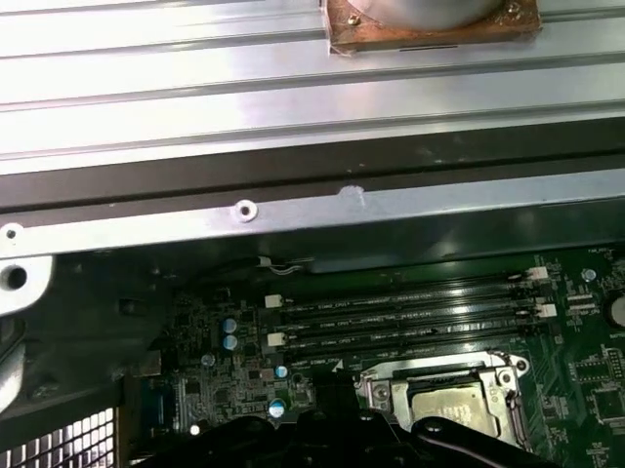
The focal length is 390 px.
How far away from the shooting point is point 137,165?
8.4 centimetres

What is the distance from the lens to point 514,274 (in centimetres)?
22.5

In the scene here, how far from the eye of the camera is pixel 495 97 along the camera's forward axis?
0.278 meters

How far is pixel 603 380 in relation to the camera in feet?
0.709

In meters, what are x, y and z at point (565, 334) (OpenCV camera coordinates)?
(0.148, 0.056, 0.222)

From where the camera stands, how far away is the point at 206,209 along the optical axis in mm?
83

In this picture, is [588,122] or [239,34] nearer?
[588,122]

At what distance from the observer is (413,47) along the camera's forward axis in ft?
0.938

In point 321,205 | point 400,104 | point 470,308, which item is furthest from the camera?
point 400,104

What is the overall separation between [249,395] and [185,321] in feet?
0.183

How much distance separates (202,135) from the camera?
273 mm

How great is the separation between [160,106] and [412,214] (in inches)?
9.86

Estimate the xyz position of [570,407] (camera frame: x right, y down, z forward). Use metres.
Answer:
(0.145, 0.094, 0.213)

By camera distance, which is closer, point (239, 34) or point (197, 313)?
point (197, 313)

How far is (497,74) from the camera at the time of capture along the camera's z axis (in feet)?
0.924

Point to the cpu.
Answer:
[447,404]

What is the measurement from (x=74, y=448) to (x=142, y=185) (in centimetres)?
12.3

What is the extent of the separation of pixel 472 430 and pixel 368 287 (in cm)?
12.6
